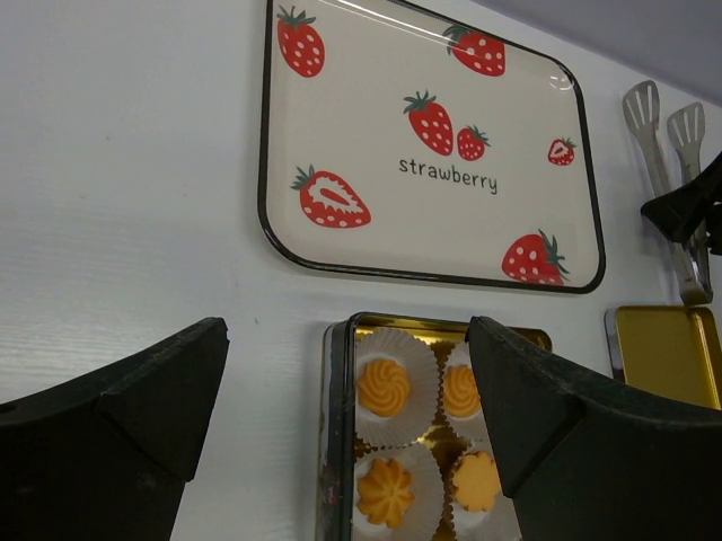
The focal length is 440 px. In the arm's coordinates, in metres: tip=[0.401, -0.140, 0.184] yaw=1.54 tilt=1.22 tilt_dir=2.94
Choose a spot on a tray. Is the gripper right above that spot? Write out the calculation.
Tray: at (412, 163)
Going straight down, the gripper lands at: (252, 366)
Gap right in the image ≈ 0.125 m
Gap up in the image ≈ 0.179 m
Image right, in the arm's axes = (cos(yaw), sin(yaw)) = (cos(1.54), sin(1.54)) = (0.031, 1.000)
Image up, in the arm's axes = (-sin(yaw), cos(yaw)) = (-1.000, 0.031)
Move = gap right × image right + gap up × image up = 0.125 × (0.031, 1.000) + 0.179 × (-1.000, 0.031) = (-0.175, 0.131) m
New position = tip + move = (0.401, -0.140) + (-0.175, 0.131) = (0.226, -0.009) m
Length of the move = √((-0.175)² + 0.131²) = 0.219 m
Lined up (within 0.02 m)? 0.219 ≥ 0.02, so no
